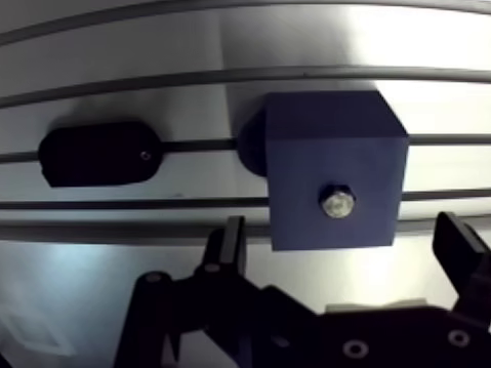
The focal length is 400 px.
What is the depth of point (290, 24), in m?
0.23
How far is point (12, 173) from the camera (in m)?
0.29
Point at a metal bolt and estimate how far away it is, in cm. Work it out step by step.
Position in the image: (335, 197)
Edges: (320, 201), (354, 201)
Size in pixels = 354 - 320 = 34 px
Real size ≈ 1.8 cm
Depth = focal length × real size / size in pixels = 400 × 1.8 / 34 = 21.2 cm
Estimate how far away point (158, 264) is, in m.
0.33
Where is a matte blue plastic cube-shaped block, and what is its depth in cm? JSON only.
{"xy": [335, 134], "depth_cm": 19.8}
